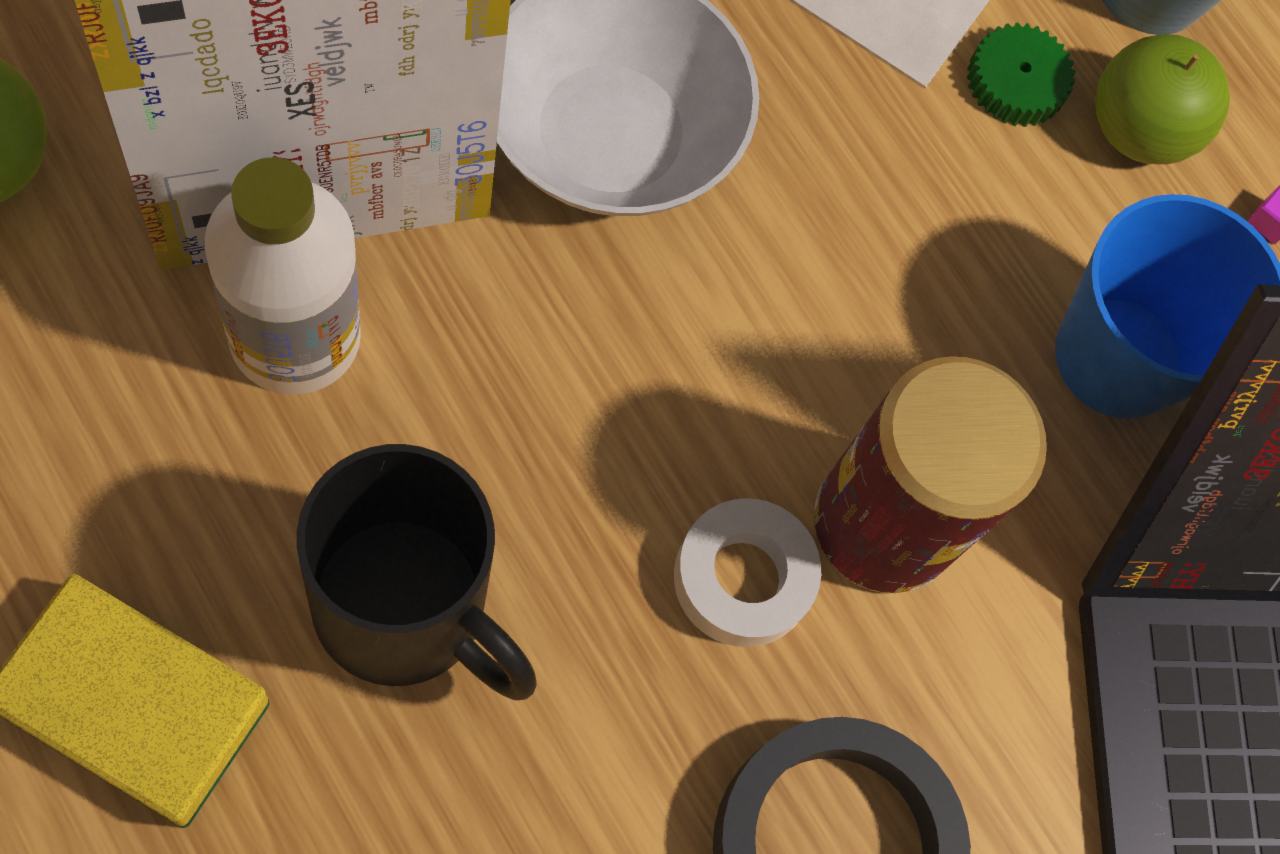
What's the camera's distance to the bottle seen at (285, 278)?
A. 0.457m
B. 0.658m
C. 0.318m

B.

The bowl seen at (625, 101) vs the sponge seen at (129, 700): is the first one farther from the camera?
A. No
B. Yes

B.

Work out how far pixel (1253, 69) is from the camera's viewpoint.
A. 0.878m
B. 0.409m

A.

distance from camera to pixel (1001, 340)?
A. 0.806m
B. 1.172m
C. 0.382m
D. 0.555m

A.

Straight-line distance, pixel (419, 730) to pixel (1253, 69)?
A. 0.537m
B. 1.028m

A.

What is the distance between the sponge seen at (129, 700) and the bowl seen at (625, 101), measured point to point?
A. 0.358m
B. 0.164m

A.

